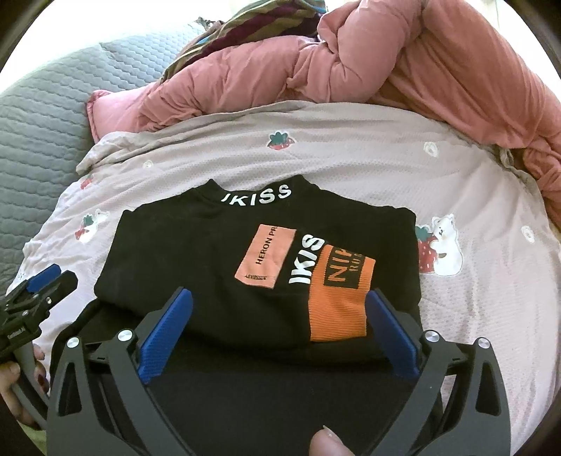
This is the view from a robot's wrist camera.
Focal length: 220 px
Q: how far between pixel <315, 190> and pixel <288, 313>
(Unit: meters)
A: 0.161 meters
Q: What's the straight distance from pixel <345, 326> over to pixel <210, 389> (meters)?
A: 0.117 meters
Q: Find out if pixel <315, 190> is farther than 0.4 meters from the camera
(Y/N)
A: N
